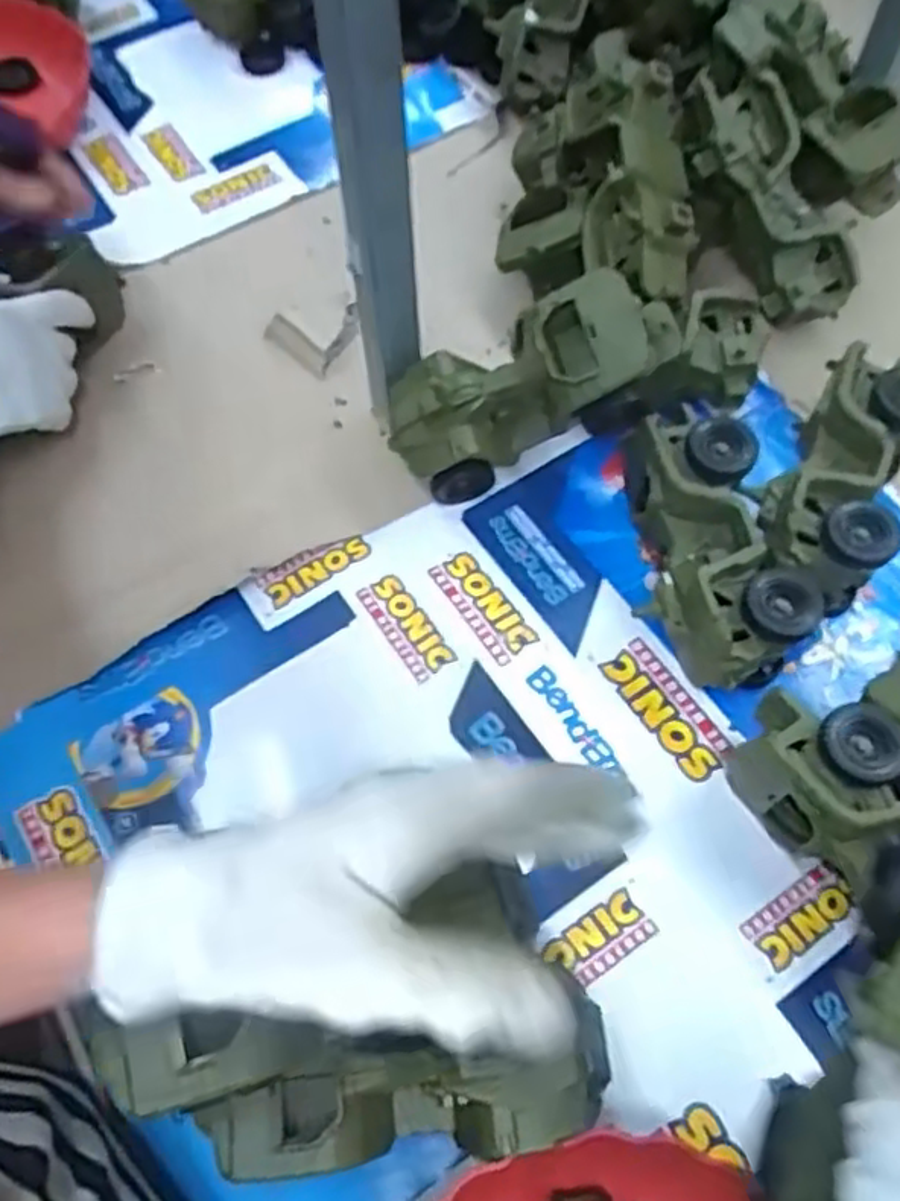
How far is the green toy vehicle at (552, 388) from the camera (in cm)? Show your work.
Endpoints: (393, 450), (668, 307)
True size ≈ 20.1 cm
Size in the image = sqrt((668 - 393)^2 + (450 - 307)^2) = 310 px
Focal length ≈ 900 px
Distance = focal length * true size / size in the image = 900 * 20.1 / 310 = 58.4 cm
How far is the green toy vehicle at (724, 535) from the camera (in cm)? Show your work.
Endpoints: (657, 416), (762, 680)
True size ≈ 18.1 cm
Size in the image = sqrt((762 - 657)^2 + (680 - 416)^2) = 284 px
Distance = focal length * true size / size in the image = 900 * 18.1 / 284 = 57.4 cm
